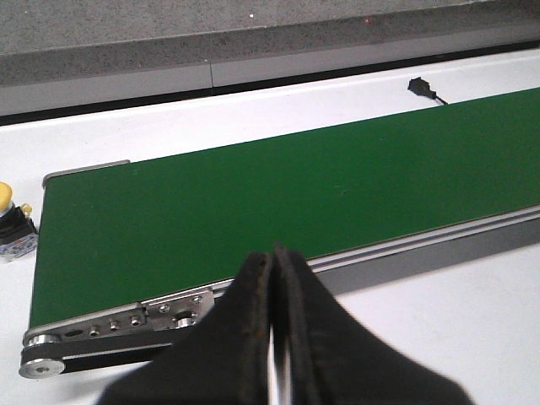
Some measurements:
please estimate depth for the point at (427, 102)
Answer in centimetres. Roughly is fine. approximately 58 cm
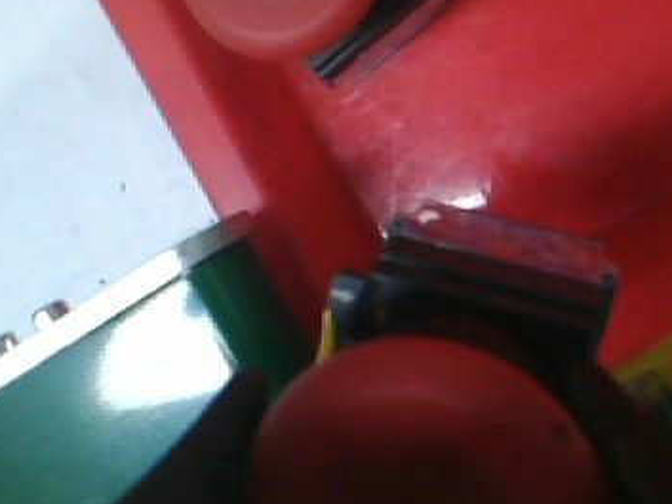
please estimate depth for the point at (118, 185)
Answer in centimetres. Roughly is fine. approximately 26 cm
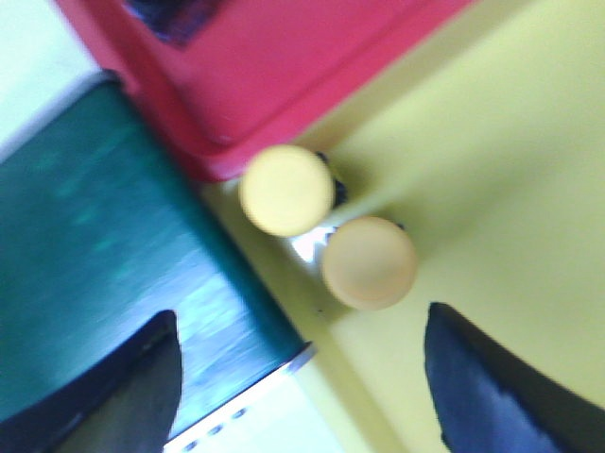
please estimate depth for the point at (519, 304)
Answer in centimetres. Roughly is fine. approximately 25 cm
